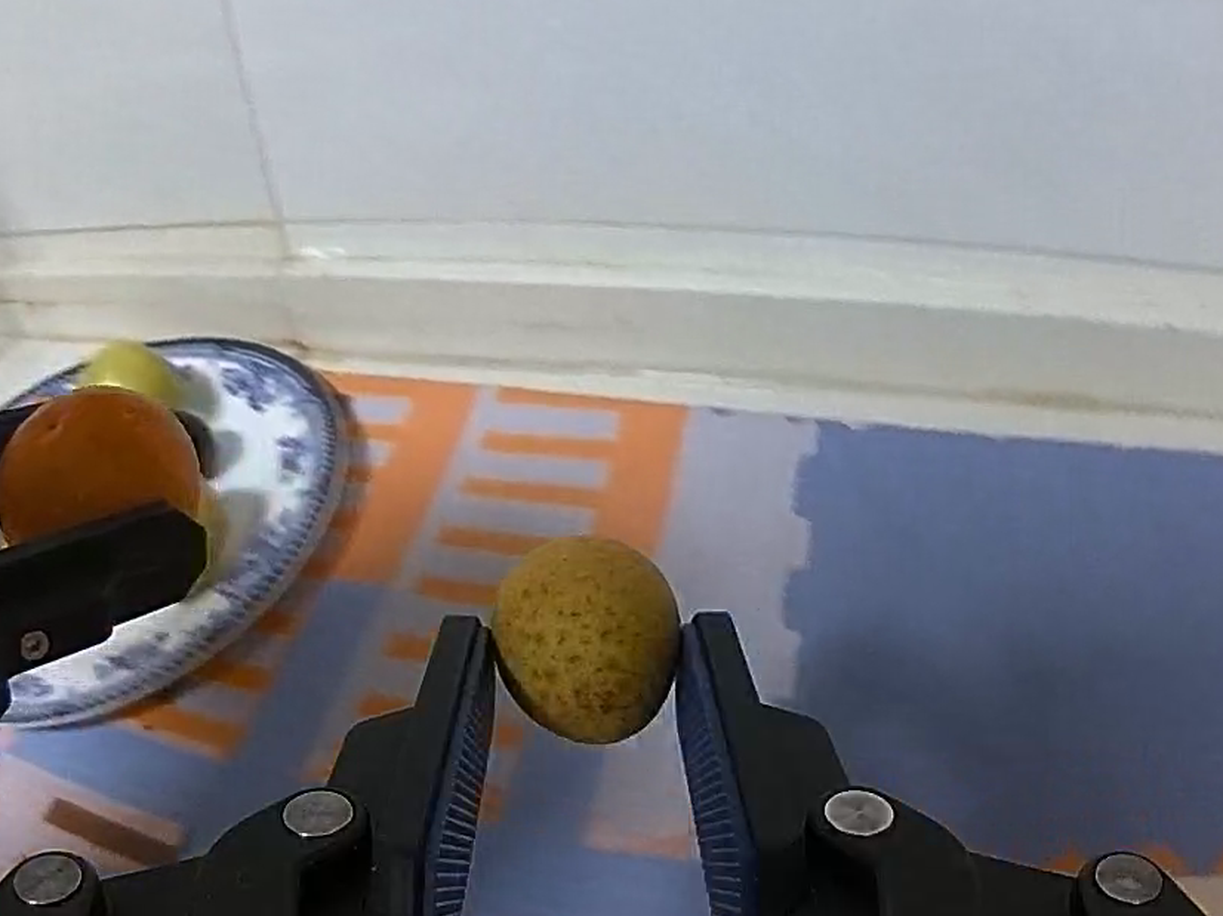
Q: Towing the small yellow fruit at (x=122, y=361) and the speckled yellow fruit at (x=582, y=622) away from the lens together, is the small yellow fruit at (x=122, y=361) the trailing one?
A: no
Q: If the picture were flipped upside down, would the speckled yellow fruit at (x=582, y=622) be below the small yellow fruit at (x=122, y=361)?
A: no
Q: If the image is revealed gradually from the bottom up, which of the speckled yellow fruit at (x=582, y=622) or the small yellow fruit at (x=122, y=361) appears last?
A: the small yellow fruit
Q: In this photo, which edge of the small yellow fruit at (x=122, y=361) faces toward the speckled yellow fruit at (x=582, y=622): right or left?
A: right
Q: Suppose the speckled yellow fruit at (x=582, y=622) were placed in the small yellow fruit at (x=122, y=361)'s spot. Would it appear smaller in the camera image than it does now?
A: yes
